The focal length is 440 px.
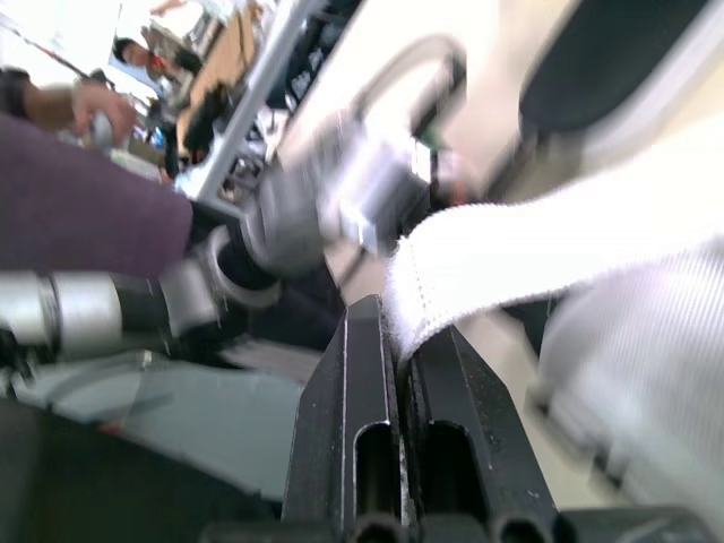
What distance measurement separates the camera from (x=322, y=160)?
272 millimetres

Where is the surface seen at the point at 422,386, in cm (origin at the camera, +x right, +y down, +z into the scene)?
(0.9, 1.7, 6.7)

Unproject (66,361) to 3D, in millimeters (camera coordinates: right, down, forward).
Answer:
(-206, 58, 301)

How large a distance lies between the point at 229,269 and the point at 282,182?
80 millimetres

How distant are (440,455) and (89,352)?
12.64 inches

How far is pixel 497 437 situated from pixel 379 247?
7.95 inches

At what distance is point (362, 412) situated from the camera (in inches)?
2.47

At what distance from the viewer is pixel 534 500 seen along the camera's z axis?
0.186 ft

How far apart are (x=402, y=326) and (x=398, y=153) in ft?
0.598

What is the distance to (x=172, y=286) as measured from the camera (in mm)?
340

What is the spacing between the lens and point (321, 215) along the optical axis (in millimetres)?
275

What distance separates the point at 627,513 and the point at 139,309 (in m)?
0.340

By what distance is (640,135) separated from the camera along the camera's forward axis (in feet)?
0.679

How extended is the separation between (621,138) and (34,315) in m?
0.362

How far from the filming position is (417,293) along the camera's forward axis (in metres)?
0.073

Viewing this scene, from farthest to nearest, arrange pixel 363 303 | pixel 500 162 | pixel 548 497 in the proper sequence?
1. pixel 500 162
2. pixel 363 303
3. pixel 548 497

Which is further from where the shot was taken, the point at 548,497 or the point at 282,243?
the point at 282,243

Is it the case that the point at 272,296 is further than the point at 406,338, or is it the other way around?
the point at 272,296

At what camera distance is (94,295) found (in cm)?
31.1

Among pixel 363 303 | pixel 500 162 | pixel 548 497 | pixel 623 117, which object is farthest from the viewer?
pixel 500 162

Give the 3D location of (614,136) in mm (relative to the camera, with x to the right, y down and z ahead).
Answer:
(124, -70, 214)

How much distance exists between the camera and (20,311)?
0.280m

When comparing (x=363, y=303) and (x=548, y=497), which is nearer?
(x=548, y=497)
